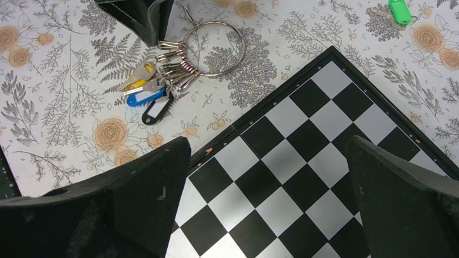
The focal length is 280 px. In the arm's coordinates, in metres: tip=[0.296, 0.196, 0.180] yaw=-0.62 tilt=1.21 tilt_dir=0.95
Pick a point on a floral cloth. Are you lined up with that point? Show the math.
Floral cloth: at (449, 67)
Where the gripper would land if lowered straight down: (270, 173)
Gap right in the picture ≈ 0.232 m
Gap up in the picture ≈ 0.136 m
Picture right, in the arm's axes = (cos(yaw), sin(yaw)) = (cos(-0.62), sin(-0.62)) = (0.814, -0.581)
Picture up, in the arm's axes = (-sin(yaw), cos(yaw)) = (0.581, 0.814)
Move = gap right * picture right + gap up * picture up = 0.232 * (0.814, -0.581) + 0.136 * (0.581, 0.814) = (0.268, -0.024) m
Target = tip + move = (0.296, 0.196) + (0.268, -0.024) = (0.564, 0.172) m
Length of the move = sqrt(0.268^2 + (-0.024)^2) = 0.269 m
Lined up (within 0.02 m)? 0.269 >= 0.02, so no
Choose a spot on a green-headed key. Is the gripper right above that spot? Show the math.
Green-headed key: at (396, 2)
Where the gripper would land if lowered straight down: (270, 173)
Gap right in the picture ≈ 0.175 m
Gap up in the picture ≈ 0.233 m
Picture right, in the arm's axes = (cos(yaw), sin(yaw)) = (cos(-0.62), sin(-0.62)) = (0.814, -0.581)
Picture up, in the arm's axes = (-sin(yaw), cos(yaw)) = (0.581, 0.814)
Move = gap right * picture right + gap up * picture up = 0.175 * (0.814, -0.581) + 0.233 * (0.581, 0.814) = (0.278, 0.088) m
Target = tip + move = (0.296, 0.196) + (0.278, 0.088) = (0.574, 0.284) m
Length of the move = sqrt(0.278^2 + 0.088^2) = 0.292 m
Lined up (within 0.02 m)? 0.292 >= 0.02, so no
